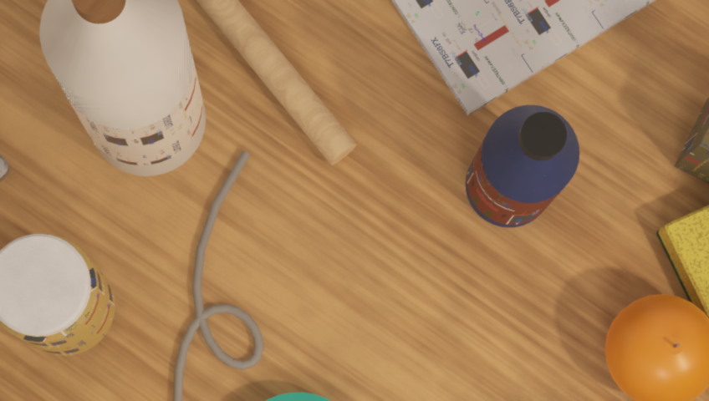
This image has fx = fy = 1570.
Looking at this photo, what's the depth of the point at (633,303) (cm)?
112.8 centimeters
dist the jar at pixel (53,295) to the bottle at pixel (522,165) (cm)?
31.9 centimeters
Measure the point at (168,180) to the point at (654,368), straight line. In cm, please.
38.2 centimeters
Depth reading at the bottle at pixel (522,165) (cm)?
104.1 centimeters
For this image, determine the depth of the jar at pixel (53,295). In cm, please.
102.3 centimeters
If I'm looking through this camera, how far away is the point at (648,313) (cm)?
110.6 centimeters
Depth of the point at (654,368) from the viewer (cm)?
109.4 centimeters
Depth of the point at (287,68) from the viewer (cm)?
117.2 centimeters
